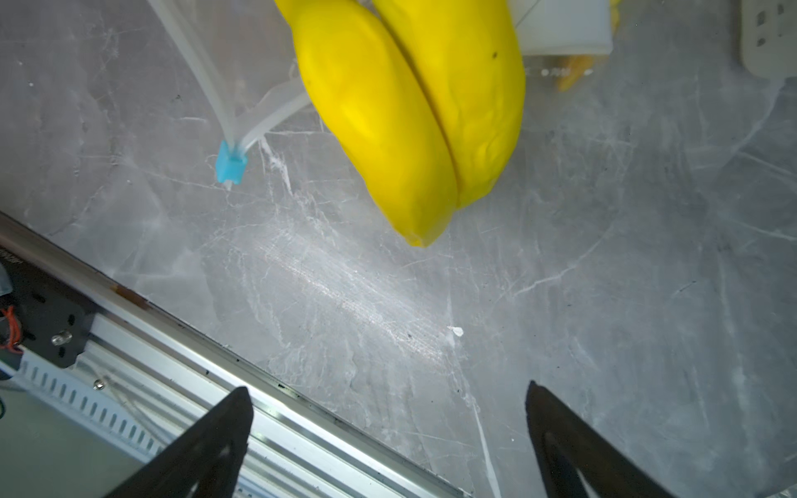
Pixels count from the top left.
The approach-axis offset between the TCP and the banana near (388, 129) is 2.4 cm.
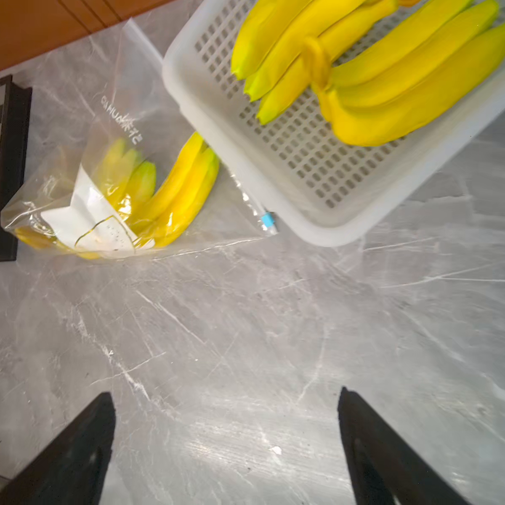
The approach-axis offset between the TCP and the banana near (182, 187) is 28.0 cm.
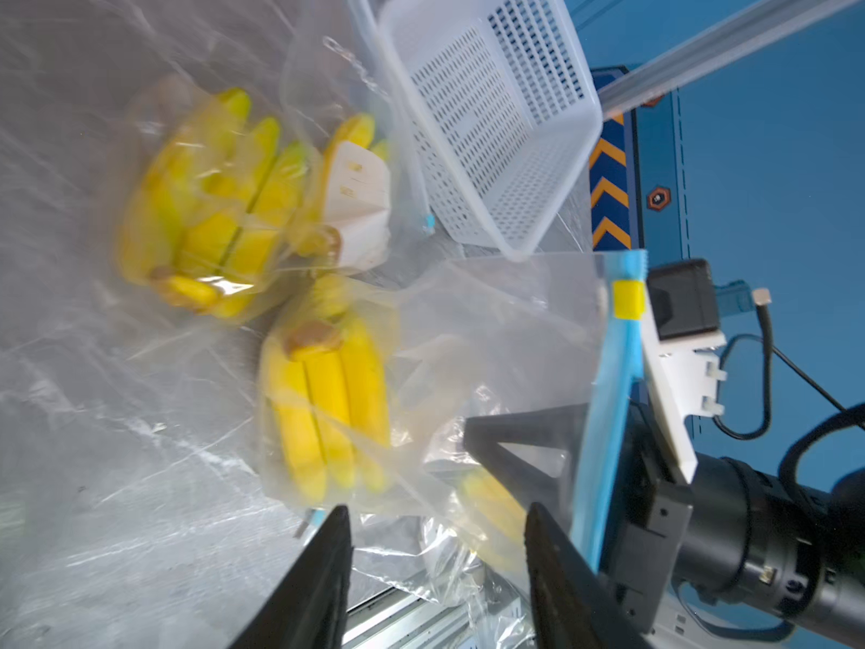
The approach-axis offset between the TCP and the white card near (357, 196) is 20.0 cm.
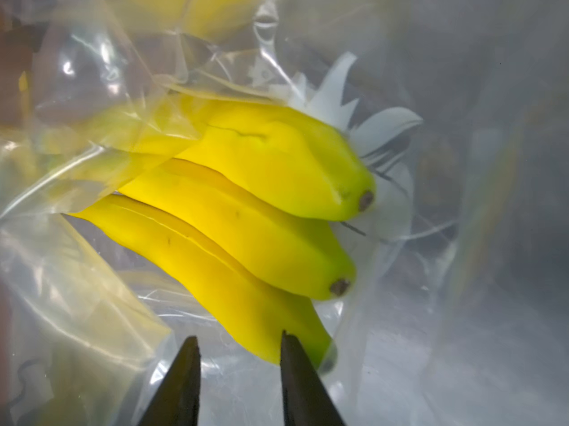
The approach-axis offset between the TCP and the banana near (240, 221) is 4.3 cm.
